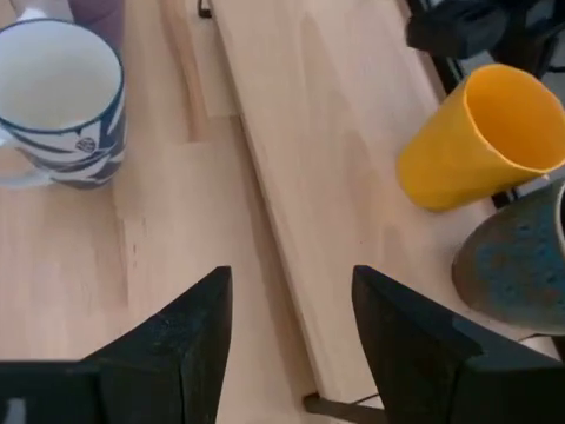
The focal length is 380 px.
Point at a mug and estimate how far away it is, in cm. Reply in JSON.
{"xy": [547, 265], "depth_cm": 21.9}
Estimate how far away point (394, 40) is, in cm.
40.1
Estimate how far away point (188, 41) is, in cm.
39.8
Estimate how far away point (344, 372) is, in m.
0.274
